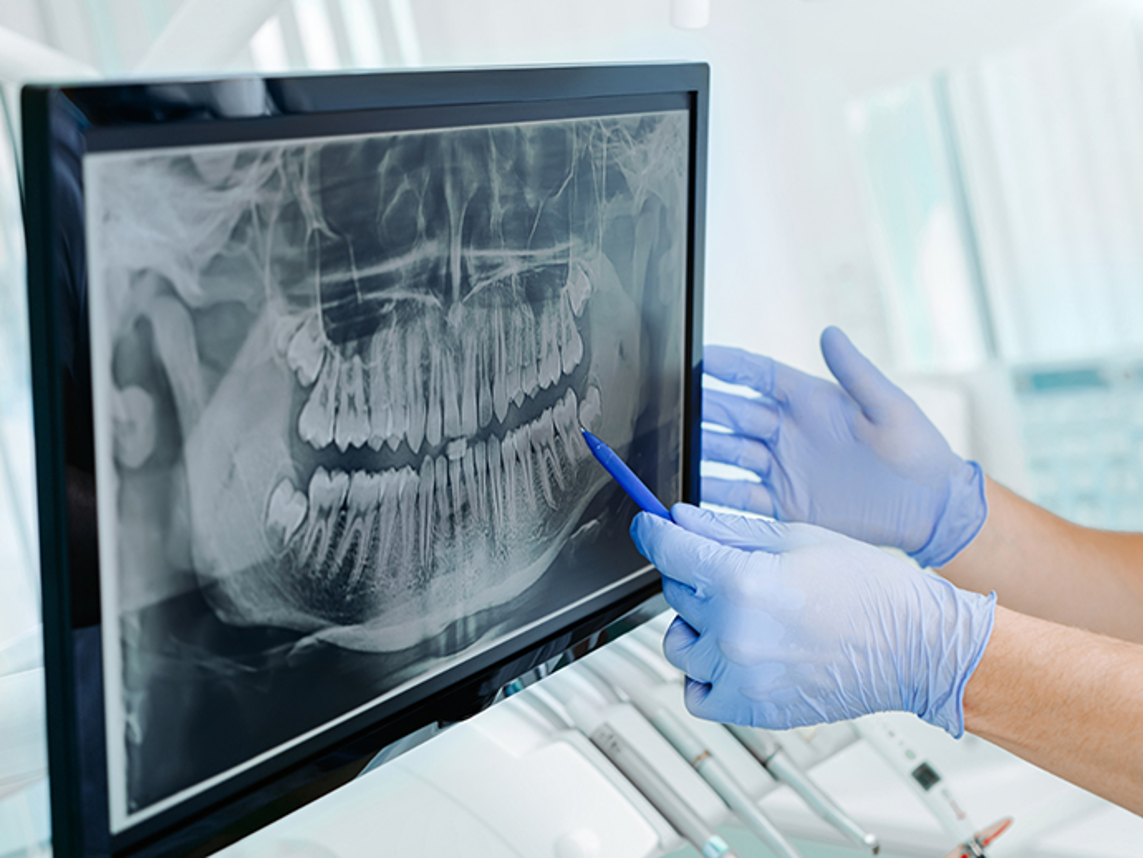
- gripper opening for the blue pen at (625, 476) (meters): 0.008
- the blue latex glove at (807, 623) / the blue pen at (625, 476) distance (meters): 0.113
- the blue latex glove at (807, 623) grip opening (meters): 0.099
